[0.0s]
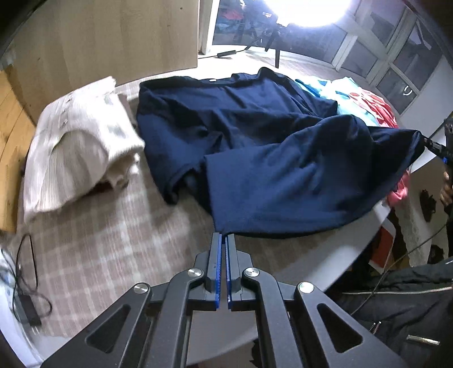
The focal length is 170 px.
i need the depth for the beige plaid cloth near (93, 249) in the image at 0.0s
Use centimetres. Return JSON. {"estimate_cm": 19.1}
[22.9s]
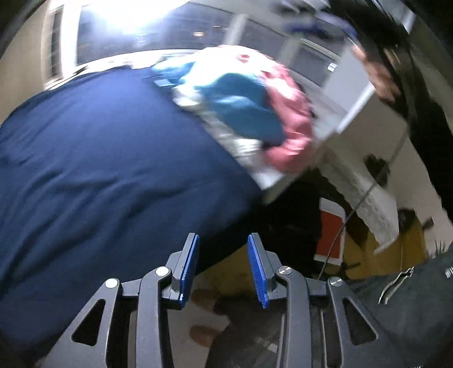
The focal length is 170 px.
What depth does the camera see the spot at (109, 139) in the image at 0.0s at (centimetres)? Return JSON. {"estimate_cm": 18.2}
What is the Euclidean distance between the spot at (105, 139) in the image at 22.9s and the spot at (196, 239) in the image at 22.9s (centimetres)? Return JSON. {"estimate_cm": 21.5}
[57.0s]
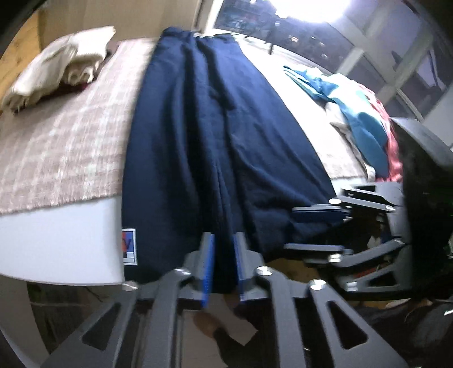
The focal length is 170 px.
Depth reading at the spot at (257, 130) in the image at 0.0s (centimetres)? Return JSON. {"estimate_cm": 30.7}
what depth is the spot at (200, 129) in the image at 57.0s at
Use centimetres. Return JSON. {"estimate_cm": 15.8}
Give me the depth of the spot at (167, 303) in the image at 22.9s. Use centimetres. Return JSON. {"estimate_cm": 6.3}
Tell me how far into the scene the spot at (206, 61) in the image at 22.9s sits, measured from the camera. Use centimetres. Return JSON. {"estimate_cm": 26.7}
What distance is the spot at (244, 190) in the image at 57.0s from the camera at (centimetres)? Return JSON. {"estimate_cm": 15.2}
